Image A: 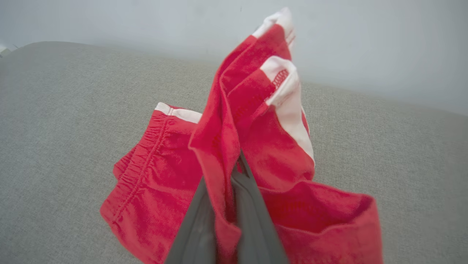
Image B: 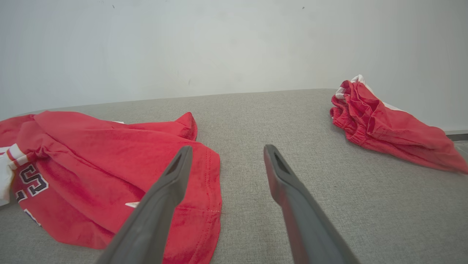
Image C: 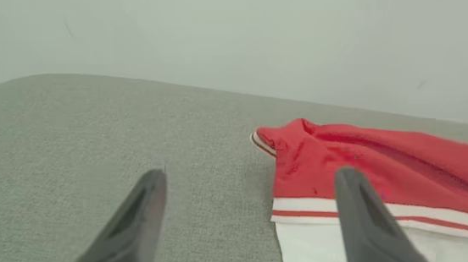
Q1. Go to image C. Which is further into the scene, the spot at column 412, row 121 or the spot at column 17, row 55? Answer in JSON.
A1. {"result": "spot at column 17, row 55"}

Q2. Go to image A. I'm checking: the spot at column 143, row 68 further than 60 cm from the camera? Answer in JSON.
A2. {"result": false}

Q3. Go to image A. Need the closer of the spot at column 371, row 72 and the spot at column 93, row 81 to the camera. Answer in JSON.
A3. {"result": "spot at column 93, row 81"}

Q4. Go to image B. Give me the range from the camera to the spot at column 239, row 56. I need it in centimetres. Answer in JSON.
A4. {"result_cm": 58.4}

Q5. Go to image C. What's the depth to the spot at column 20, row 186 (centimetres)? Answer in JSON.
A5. {"result_cm": 29.7}

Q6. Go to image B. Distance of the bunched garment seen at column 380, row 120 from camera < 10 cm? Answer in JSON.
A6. {"result": false}

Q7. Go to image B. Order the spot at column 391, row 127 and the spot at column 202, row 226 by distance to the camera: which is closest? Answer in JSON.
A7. {"result": "spot at column 202, row 226"}

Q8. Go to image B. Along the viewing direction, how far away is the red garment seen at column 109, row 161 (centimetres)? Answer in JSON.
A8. {"result_cm": 20.1}

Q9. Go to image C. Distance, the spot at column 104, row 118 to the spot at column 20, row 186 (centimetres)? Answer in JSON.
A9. {"result_cm": 12.1}

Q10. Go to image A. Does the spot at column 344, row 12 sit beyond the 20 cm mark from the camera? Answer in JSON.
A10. {"result": true}

